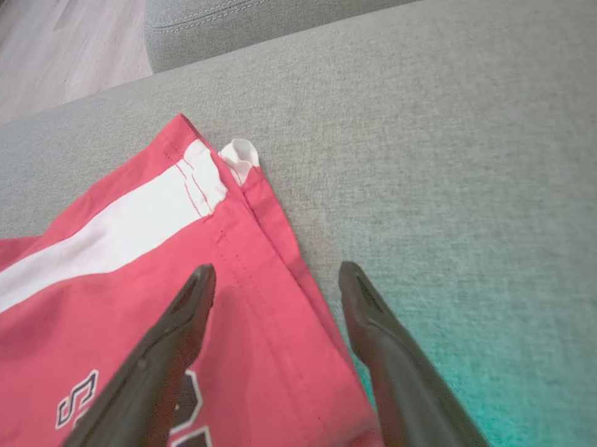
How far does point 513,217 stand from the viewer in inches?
4.16

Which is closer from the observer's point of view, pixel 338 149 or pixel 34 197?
pixel 338 149

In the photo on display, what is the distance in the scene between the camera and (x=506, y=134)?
0.121m

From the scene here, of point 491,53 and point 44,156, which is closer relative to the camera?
point 491,53

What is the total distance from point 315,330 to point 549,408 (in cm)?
6.6

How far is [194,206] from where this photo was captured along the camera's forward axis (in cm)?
13.0

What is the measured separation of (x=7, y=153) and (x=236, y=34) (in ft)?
0.792

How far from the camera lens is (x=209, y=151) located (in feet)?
0.468

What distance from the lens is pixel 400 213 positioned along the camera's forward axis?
11.6cm

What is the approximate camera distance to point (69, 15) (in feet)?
4.317

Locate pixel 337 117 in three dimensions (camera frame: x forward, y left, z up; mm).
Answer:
(148, -18, 49)

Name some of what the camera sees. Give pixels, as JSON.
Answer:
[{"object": "hem", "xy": [272, 217]}]

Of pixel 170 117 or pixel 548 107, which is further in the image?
pixel 170 117

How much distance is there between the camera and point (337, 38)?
18.1cm

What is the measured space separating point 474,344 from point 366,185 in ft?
0.217

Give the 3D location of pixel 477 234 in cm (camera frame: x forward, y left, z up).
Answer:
(10.6, -5.9, -0.4)

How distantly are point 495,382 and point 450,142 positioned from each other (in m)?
0.085

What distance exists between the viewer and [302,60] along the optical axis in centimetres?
17.9
